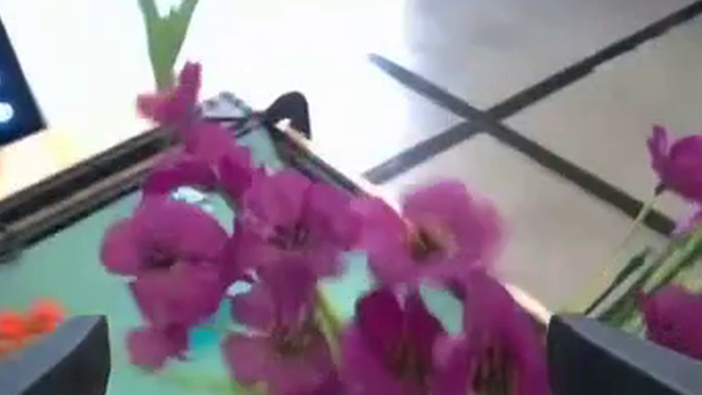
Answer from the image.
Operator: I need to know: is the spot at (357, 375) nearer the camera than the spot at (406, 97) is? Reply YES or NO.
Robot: YES.
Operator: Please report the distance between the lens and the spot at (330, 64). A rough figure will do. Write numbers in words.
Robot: Two hundred forty-eight centimetres.
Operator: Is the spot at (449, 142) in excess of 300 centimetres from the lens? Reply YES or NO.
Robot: NO.
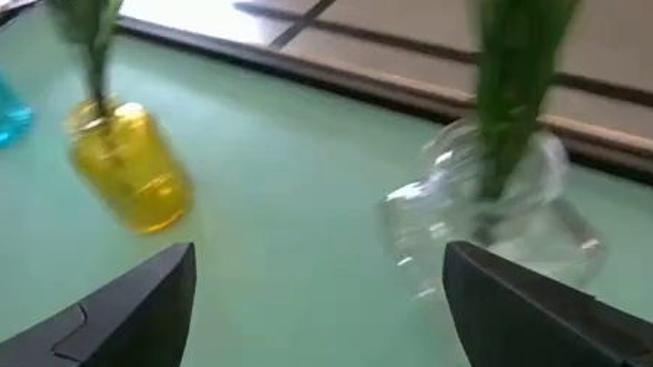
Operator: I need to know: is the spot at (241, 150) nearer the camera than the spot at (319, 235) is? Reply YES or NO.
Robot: NO.
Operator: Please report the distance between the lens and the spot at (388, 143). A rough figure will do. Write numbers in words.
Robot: Thirty-six centimetres.
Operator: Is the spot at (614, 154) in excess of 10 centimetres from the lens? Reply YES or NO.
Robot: YES.
